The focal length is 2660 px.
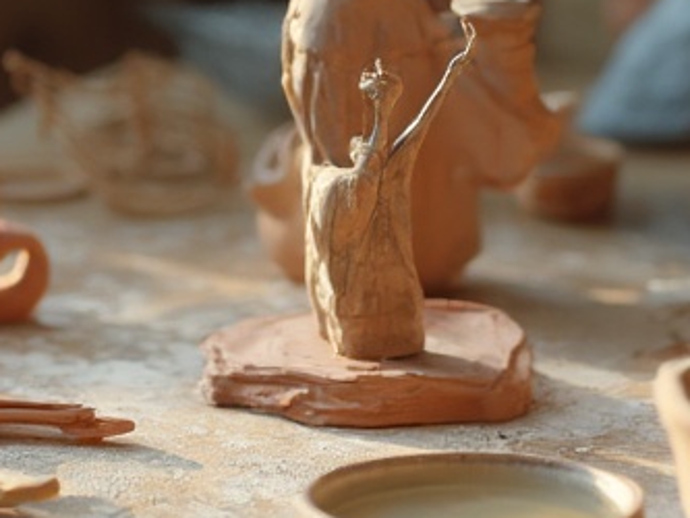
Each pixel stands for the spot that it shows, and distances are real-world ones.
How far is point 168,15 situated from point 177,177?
484 mm

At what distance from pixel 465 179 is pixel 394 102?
0.25 m

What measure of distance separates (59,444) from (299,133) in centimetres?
41

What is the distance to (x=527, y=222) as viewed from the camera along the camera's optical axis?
2.61 meters

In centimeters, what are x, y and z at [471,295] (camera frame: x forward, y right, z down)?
(238, 11, 3)

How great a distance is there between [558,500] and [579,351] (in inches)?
17.0

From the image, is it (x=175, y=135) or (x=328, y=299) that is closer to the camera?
(x=328, y=299)

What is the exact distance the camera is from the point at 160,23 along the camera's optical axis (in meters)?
3.18

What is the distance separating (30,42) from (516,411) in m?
2.07

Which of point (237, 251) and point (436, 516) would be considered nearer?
point (436, 516)

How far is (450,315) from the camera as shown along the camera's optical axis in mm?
2187

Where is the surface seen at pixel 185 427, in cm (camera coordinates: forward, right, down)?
(204, -12, 13)

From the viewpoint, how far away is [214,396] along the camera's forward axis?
2.08 meters

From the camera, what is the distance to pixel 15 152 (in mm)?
2810

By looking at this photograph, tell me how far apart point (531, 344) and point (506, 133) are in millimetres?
194

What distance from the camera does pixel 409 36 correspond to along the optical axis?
2.16m

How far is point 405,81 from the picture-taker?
2169 millimetres

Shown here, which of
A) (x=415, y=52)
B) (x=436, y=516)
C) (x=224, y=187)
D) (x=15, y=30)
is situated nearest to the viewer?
(x=436, y=516)

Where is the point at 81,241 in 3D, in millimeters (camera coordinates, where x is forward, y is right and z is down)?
(2542, -251, -17)

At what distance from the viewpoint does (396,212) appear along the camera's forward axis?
2.04 meters

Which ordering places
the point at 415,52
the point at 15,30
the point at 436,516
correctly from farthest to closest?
the point at 15,30 > the point at 415,52 > the point at 436,516

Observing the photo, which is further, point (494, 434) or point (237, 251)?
point (237, 251)

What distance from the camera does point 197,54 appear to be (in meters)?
3.10
